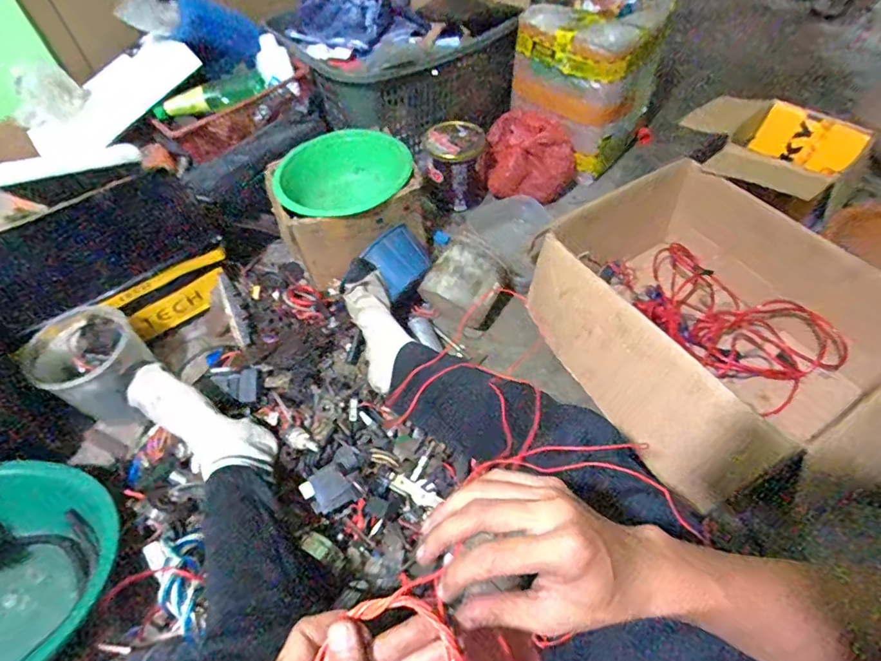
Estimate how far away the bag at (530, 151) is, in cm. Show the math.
Edge pixels: (539, 113), (540, 203)
True size ≈ 21.4 cm
Size in pixels = sqrt((540 - 539)^2 + (203 - 113)^2) = 90 px
Focal length ≈ 500 px
Depth = focal length * true size / size in pixels = 500 * 21.4 / 90 = 118.9 cm
